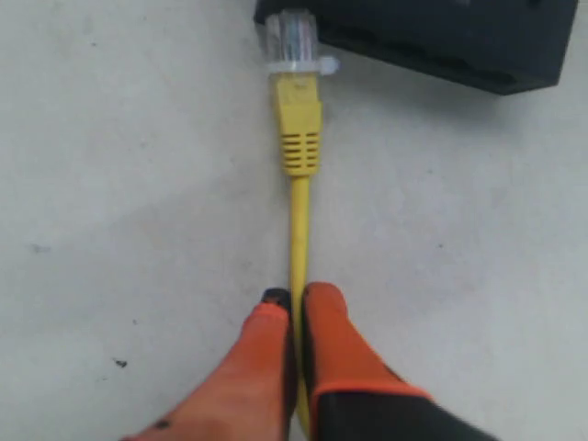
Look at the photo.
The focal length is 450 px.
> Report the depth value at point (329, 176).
The z-distance from the camera to point (329, 176) is 13.8 cm.
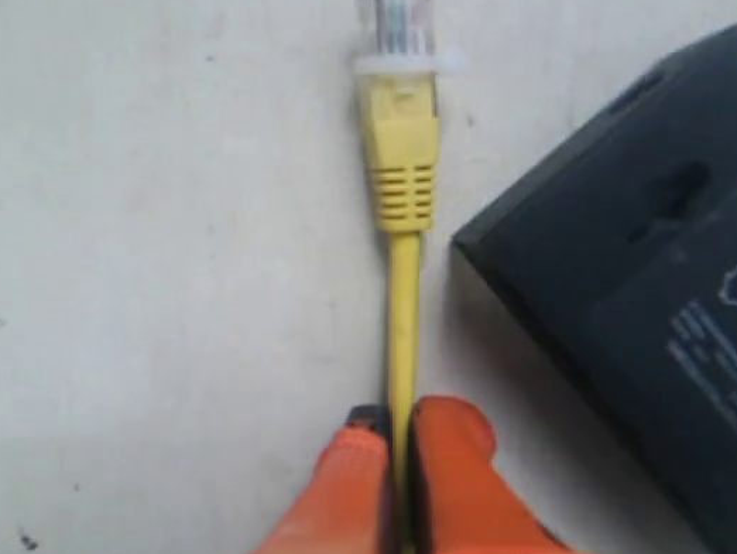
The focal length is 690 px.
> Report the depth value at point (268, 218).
The z-distance from the camera to point (268, 218) is 12.3 cm.
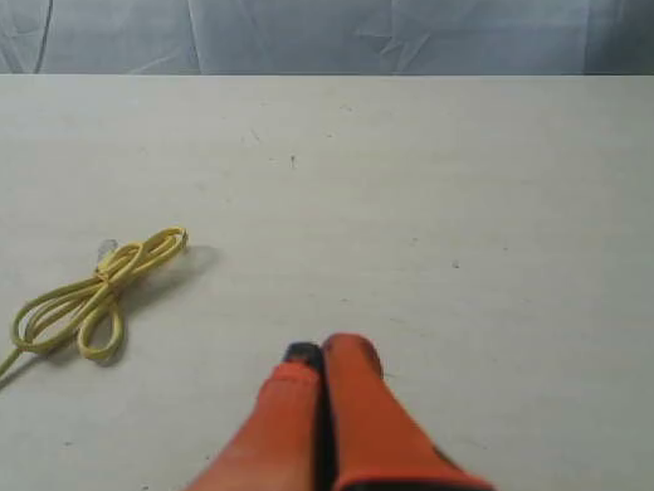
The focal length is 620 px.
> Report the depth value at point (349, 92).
The z-distance from the camera to point (349, 92) is 63.6 cm.
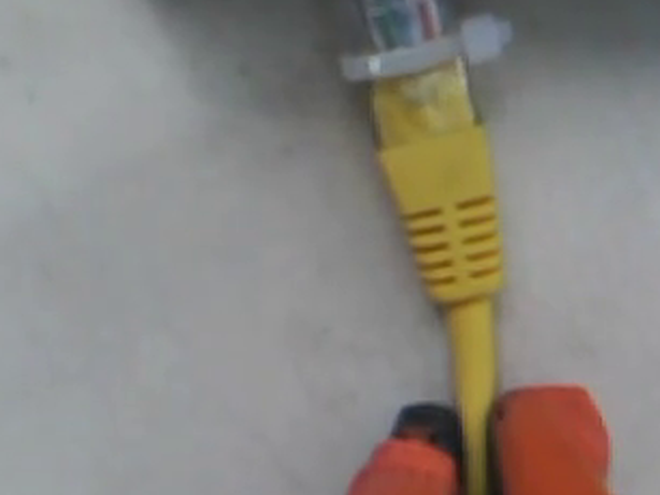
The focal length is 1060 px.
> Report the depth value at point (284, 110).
The z-distance from the camera to point (284, 110) is 12.0 cm.
